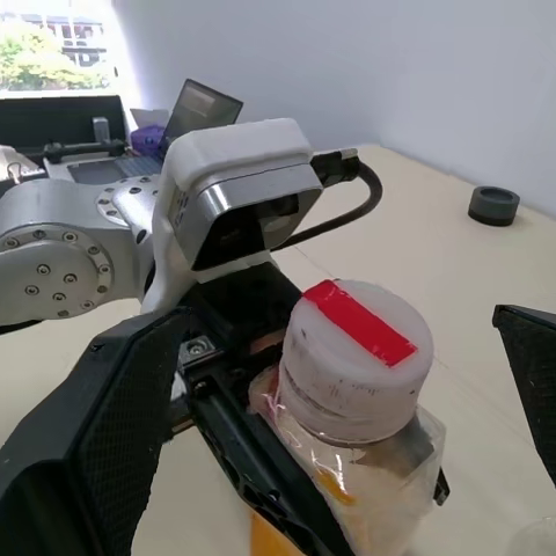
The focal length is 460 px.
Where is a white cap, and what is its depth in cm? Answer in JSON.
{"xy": [349, 394], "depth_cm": 11.5}
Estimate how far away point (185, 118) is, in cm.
103.9
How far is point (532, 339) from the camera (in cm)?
8.9
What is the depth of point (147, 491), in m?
0.078
